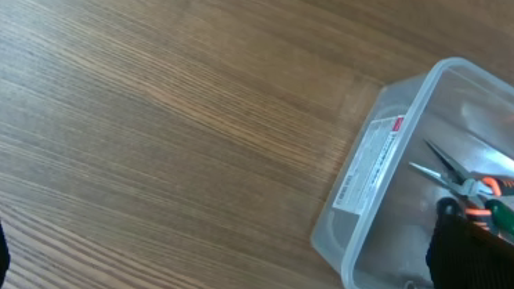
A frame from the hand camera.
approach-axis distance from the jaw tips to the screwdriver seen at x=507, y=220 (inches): 9
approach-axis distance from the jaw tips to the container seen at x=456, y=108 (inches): 12
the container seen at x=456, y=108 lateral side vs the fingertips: right
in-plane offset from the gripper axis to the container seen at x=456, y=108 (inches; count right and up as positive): +9, -5
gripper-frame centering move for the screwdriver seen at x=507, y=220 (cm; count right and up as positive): +26, -22
